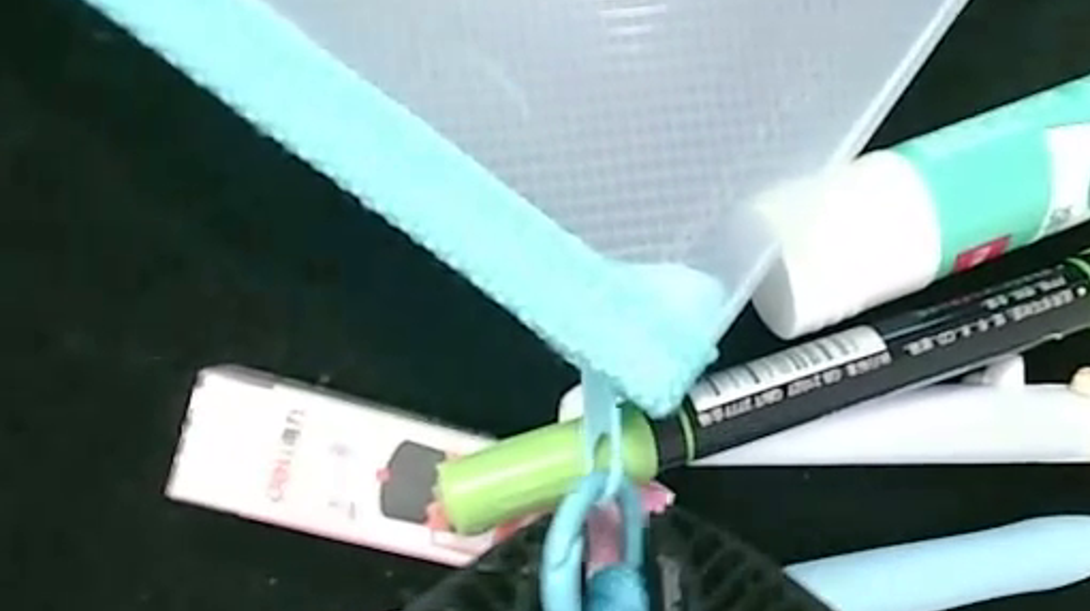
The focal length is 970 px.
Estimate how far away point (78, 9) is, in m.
0.120
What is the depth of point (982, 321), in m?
0.139
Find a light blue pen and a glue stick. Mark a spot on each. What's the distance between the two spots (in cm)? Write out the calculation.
Light blue pen: at (913, 580), depth ~ 14.9 cm
Glue stick: at (924, 210), depth ~ 13.3 cm
Difference in the image plane ~ 5.3 cm
Depth difference = 14.9 - 13.3 = 1.6 cm
Total distance = sqrt(difference in the image plane**2 + depth difference**2) = sqrt(5.3**2 + 1.6**2) = 5.5 cm
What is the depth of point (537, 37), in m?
0.132
